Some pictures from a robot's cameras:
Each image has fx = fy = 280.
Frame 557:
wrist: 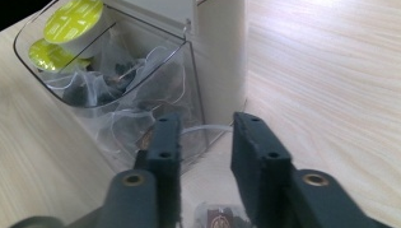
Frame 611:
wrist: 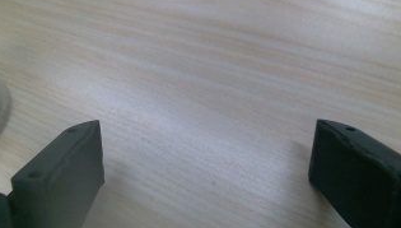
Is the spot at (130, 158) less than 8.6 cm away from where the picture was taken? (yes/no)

No.

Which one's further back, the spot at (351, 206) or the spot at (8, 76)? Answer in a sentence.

Comparing the spot at (351, 206) with the spot at (8, 76), the object at greater depth is the spot at (8, 76).

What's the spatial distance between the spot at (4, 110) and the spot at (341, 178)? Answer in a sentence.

The distance from the spot at (4, 110) to the spot at (341, 178) is 13.8 cm.

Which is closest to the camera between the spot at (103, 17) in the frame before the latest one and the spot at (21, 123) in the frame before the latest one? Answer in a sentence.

Weighing the spot at (103, 17) in the frame before the latest one against the spot at (21, 123) in the frame before the latest one for camera distance, the nearer is the spot at (103, 17) in the frame before the latest one.

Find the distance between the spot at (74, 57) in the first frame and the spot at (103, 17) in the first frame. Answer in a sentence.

The direct distance between the spot at (74, 57) in the first frame and the spot at (103, 17) in the first frame works out to 3.9 cm.

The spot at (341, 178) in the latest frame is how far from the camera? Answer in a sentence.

The distance from the camera to the spot at (341, 178) in the latest frame is 8.1 cm.

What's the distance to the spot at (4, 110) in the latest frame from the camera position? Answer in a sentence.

Seen from the camera, the spot at (4, 110) in the latest frame lies at a depth of 12.2 cm.

